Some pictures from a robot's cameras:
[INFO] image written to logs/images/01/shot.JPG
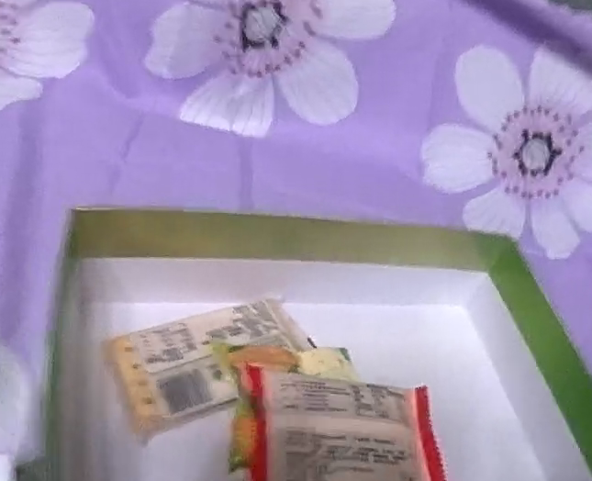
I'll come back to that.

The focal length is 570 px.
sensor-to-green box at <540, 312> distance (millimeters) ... 318
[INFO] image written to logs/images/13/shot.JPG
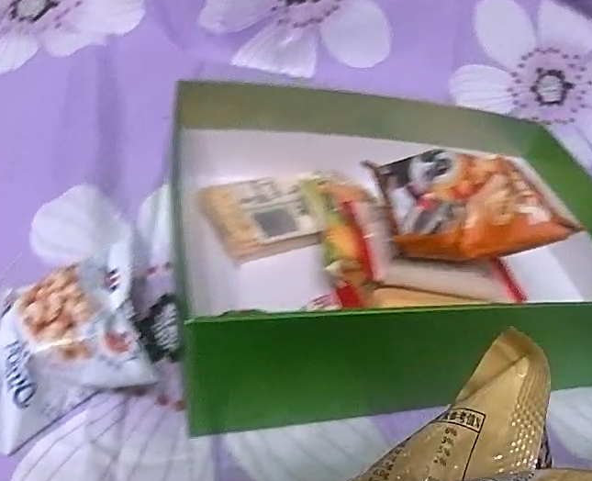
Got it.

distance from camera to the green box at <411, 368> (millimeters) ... 233
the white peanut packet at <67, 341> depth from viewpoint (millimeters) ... 206
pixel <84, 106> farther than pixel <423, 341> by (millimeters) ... 195
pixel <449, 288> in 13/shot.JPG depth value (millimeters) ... 273
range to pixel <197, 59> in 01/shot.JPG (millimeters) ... 512
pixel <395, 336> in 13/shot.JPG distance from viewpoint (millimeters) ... 215
